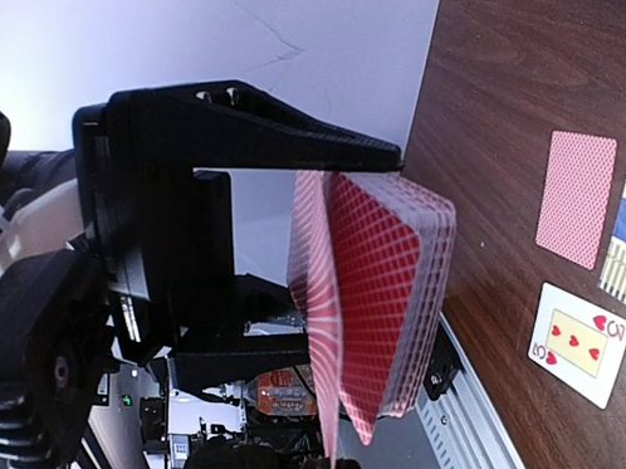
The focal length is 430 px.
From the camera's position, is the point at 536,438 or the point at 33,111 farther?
the point at 33,111

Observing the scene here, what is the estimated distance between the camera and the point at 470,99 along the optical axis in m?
0.387

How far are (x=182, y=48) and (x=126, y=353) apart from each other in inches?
17.05

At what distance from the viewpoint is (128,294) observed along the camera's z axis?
0.137 metres

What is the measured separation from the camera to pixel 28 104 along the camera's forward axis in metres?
0.467

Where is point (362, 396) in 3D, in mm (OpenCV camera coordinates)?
(13, 43, 108)

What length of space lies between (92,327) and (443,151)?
41.2 centimetres

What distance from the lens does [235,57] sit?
0.495m

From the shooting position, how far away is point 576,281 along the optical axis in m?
0.257

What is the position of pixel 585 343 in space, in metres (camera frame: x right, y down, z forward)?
(0.186, 0.073, 0.244)

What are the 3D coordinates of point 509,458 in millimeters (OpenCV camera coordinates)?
(170, 193, 307)

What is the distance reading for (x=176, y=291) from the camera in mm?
162

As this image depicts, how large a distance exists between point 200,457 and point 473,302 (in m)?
2.684

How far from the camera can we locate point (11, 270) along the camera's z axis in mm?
87

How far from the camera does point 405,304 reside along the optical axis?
3.60 inches

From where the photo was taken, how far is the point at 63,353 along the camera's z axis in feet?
0.271

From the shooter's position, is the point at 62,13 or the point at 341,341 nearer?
the point at 341,341

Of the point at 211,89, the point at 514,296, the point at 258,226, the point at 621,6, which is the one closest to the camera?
the point at 211,89

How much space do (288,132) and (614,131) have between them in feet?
0.746

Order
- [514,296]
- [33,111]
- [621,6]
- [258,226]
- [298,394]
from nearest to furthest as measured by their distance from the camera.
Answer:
[621,6] < [514,296] < [33,111] < [258,226] < [298,394]

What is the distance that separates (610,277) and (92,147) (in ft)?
0.865

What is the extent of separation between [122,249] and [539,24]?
1.091 ft

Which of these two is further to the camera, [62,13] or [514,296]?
[62,13]
